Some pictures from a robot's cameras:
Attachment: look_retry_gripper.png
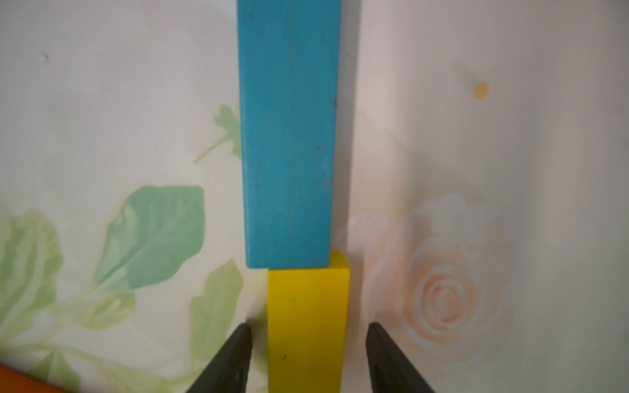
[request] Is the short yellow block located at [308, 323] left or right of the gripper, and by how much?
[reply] Looks like 0.001 meters left.
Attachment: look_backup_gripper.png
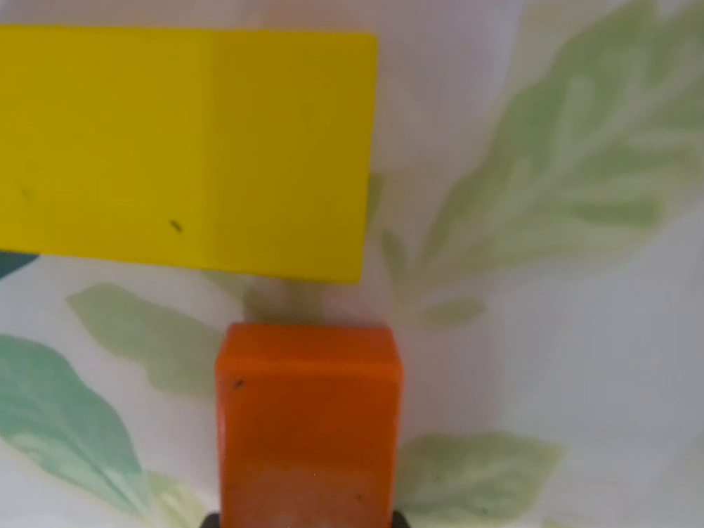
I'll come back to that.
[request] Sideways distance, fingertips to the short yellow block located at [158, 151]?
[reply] Best guess: 0.020 meters left.
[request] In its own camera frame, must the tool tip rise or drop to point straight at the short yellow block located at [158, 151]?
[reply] It's up.
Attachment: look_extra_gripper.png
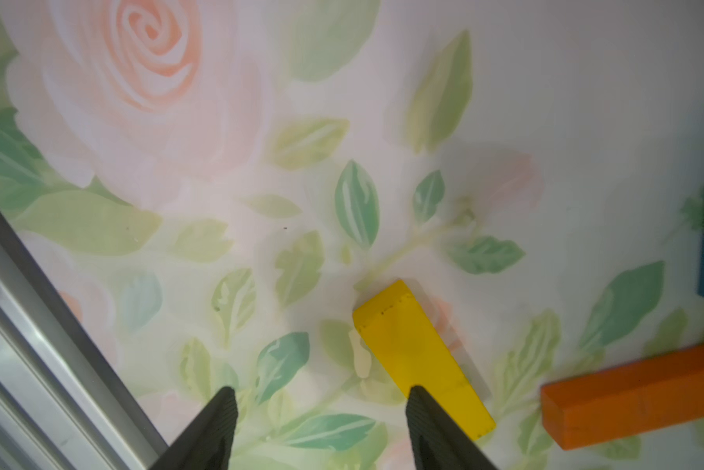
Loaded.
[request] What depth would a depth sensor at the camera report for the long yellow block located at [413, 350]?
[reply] About 0.130 meters from the camera.
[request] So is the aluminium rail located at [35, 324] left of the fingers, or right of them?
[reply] Going by the photo, left.
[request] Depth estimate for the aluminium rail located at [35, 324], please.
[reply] 0.133 meters or so.
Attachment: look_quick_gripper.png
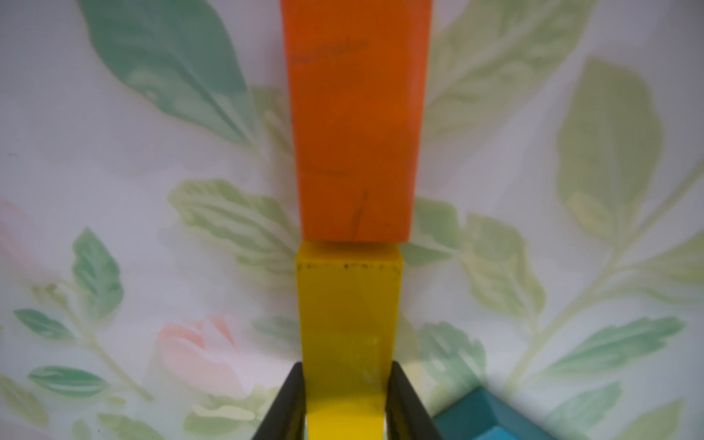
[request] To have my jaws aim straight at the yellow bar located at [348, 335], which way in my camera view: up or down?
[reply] In the picture, up.
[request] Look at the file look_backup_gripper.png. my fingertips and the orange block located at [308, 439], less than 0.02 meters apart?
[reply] No
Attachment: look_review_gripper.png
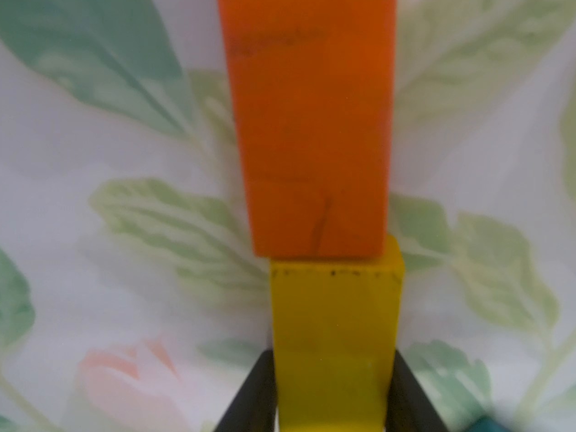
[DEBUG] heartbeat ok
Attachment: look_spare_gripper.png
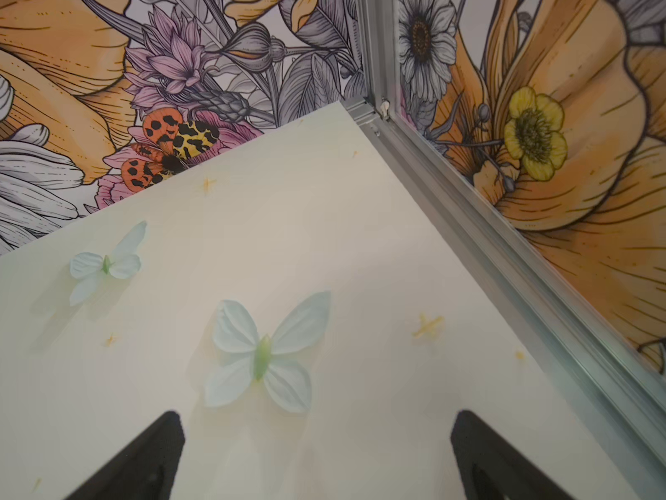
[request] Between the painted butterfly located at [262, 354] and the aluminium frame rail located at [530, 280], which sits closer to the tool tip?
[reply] The painted butterfly.
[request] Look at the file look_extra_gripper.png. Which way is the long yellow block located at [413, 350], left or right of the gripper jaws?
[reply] The answer is right.
